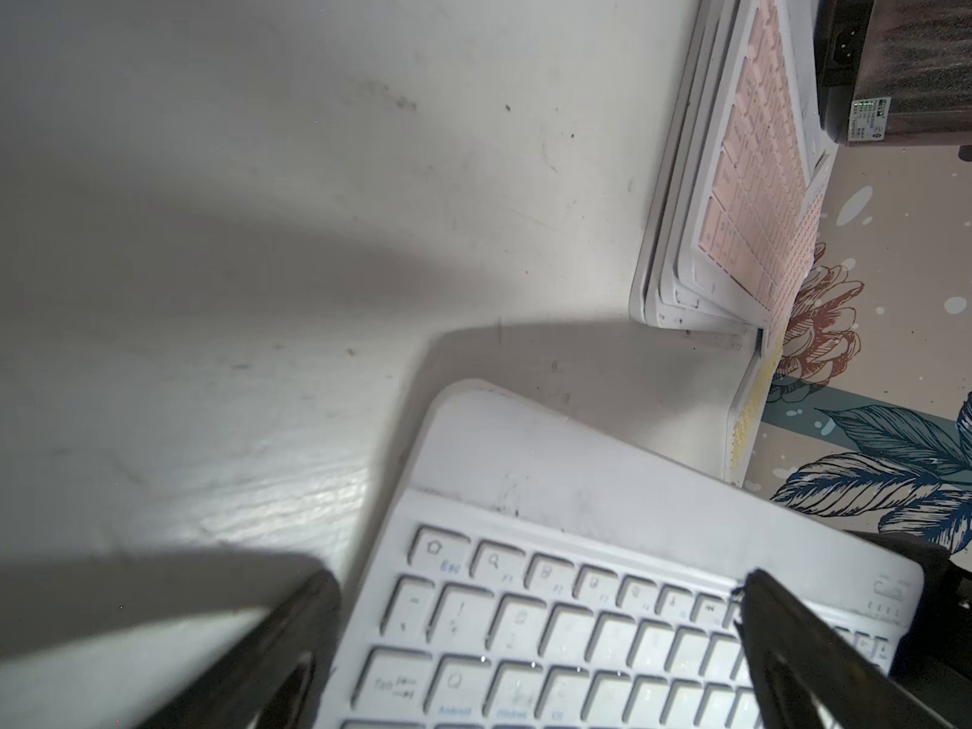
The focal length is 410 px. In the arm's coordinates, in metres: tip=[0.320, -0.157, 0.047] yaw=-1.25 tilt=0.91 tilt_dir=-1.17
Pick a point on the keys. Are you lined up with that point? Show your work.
Keys: pixel (556, 631)
Going straight down, the gripper lands at: (512, 571)
Offset right in the picture ≈ 0.008 m
Offset up in the picture ≈ -0.021 m
Picture right, in the arm's axes = (cos(yaw), sin(yaw)) = (cos(-1.25), sin(-1.25)) = (0.315, -0.949)
Picture up, in the arm's axes = (-sin(yaw), cos(yaw)) = (0.949, 0.315)
Move = offset right × picture right + offset up × picture up = 0.008 × (0.315, -0.949) + (-0.021) × (0.949, 0.315) = (-0.017, -0.014) m
New position = tip + move = (0.320, -0.157) + (-0.017, -0.014) = (0.303, -0.171) m
Distance to move = √((-0.017)² + (-0.014)²) = 0.022 m
Lined up (within 0.02 m)? 0.022 ≥ 0.02, so no
